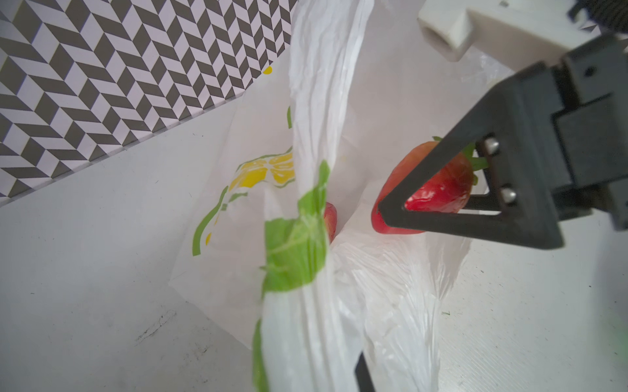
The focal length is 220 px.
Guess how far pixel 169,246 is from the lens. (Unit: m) Approximately 0.279 metres
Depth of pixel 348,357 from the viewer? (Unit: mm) Approximately 70 millimetres
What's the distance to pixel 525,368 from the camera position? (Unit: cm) Approximately 23.5 centimetres
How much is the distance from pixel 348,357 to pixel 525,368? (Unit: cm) Approximately 28.4 centimetres
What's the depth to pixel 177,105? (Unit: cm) Approximately 39.5 centimetres
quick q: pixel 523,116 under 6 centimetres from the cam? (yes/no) No
